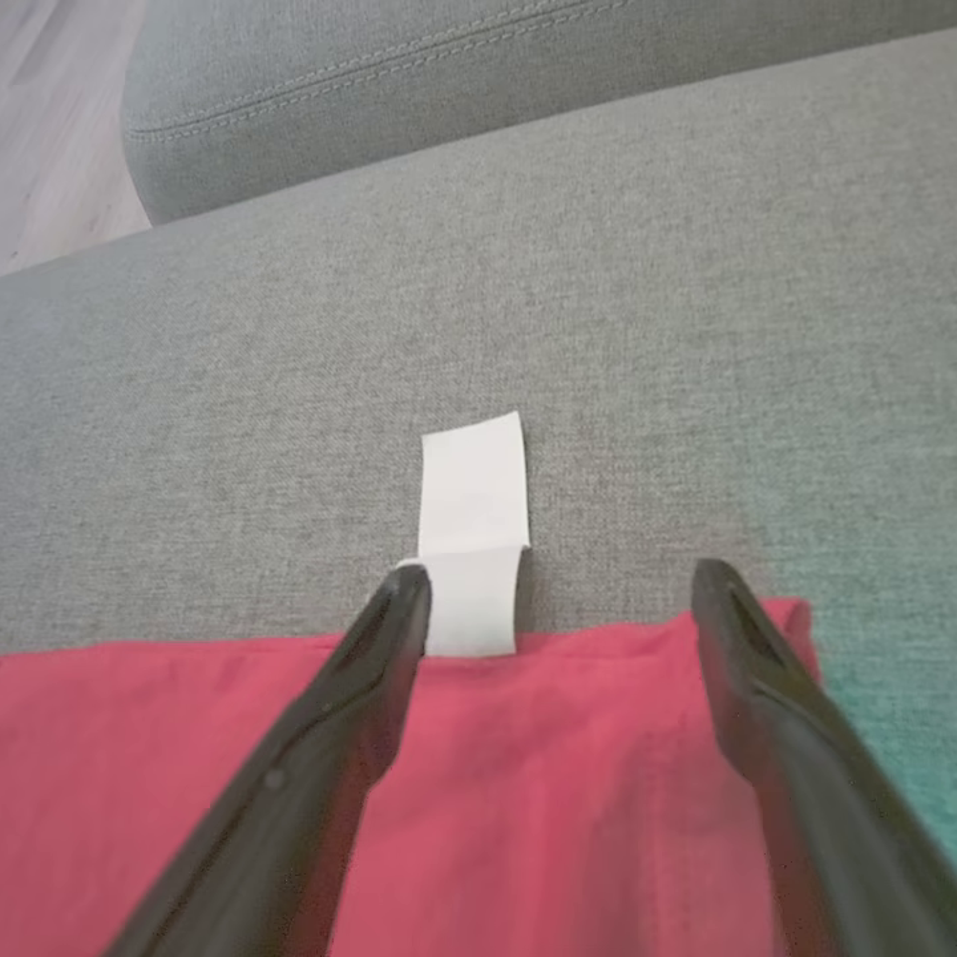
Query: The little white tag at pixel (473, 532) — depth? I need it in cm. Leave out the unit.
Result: 14.2
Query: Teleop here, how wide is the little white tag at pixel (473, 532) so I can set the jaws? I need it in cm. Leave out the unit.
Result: 2.5
